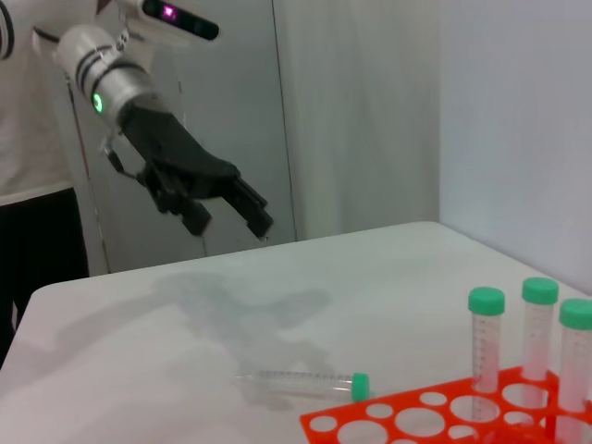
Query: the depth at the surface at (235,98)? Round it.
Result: 2.2 m.
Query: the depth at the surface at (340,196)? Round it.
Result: 1.7 m.
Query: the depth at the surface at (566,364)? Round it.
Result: 0.3 m.
